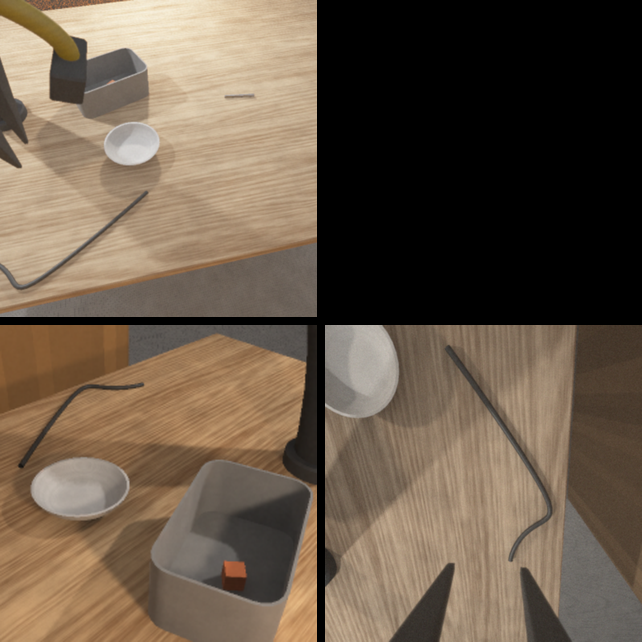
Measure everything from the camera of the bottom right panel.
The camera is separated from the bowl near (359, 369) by 25.4 centimetres.
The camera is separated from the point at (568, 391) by 25.5 centimetres.
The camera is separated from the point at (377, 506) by 31.9 centimetres.
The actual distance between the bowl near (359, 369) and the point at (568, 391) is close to 23.2 centimetres.
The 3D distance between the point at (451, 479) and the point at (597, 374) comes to 77.9 centimetres.
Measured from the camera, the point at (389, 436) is 28.3 centimetres away.
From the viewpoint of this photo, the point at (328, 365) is 25.3 centimetres away.
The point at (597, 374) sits 81.3 centimetres from the camera.
